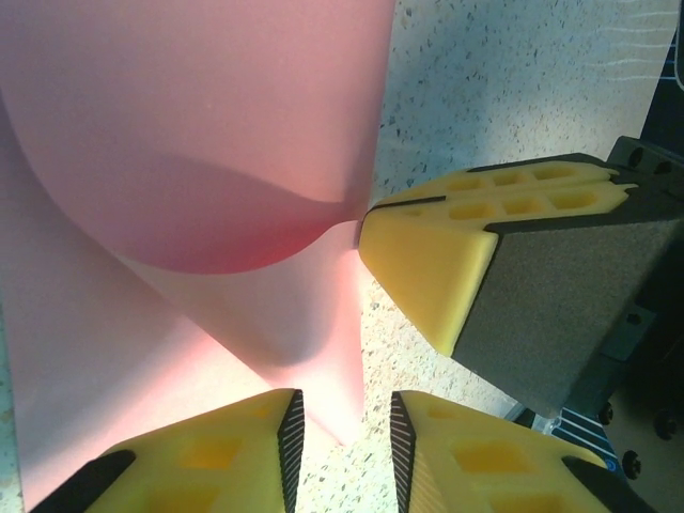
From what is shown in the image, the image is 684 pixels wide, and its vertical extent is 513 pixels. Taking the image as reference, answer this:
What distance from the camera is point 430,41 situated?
5.40 inches

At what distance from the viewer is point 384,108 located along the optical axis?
0.427 ft

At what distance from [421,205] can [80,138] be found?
0.256 ft

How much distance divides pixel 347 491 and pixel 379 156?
15.1cm

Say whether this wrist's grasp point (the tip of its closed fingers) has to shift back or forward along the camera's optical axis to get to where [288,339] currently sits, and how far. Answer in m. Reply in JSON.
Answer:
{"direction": "forward", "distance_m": 0.027}

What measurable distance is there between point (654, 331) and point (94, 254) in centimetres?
12.4

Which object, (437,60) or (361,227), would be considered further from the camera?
(437,60)

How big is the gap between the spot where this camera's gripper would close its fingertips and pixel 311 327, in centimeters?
3.7

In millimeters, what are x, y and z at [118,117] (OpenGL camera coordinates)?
(-41, 25, -75)

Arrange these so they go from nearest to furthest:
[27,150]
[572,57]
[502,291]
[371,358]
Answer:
[27,150] → [502,291] → [371,358] → [572,57]

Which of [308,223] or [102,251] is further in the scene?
[308,223]

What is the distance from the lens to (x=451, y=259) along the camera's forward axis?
0.311ft

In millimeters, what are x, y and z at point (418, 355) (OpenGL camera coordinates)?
(37, -48, -203)

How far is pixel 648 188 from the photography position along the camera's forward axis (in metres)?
0.10

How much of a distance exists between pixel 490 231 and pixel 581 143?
279 millimetres

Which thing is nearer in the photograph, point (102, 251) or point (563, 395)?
point (102, 251)

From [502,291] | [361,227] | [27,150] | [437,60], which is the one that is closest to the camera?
[27,150]

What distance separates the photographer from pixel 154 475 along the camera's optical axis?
0.06m

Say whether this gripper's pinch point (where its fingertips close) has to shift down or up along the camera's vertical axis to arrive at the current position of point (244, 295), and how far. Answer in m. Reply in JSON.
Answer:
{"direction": "up", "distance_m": 0.024}

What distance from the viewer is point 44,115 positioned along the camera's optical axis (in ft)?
0.22

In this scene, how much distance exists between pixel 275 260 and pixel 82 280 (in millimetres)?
47

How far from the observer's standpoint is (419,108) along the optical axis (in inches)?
5.67

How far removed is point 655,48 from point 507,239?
1.527 ft

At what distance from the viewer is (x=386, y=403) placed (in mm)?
193

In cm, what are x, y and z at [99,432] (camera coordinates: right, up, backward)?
(-5.3, -3.9, -9.1)

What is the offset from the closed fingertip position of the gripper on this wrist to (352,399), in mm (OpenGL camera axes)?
(3, -22, -70)

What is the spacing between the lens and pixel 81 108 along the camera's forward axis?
71mm
